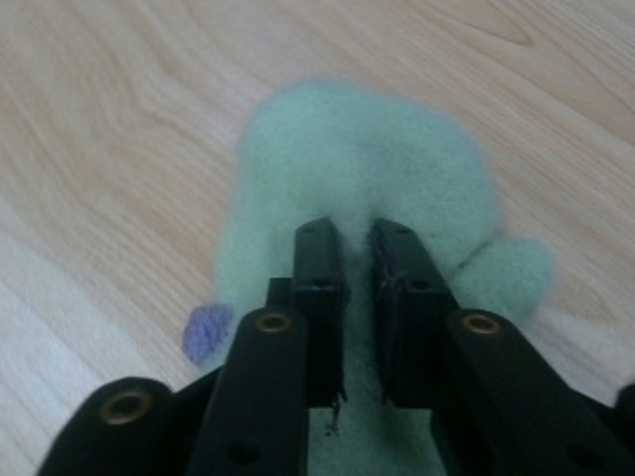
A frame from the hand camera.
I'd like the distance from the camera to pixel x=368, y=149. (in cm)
It's roughly 11.0 cm from the lens.
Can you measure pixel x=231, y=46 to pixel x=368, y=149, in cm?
Just about 6.6 cm.
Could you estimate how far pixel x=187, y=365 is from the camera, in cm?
It's about 10.6 cm away.
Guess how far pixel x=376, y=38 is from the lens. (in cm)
I'd say 14.4 cm.
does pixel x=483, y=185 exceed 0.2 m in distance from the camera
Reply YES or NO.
NO.
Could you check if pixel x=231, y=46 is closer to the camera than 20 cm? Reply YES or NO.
YES.
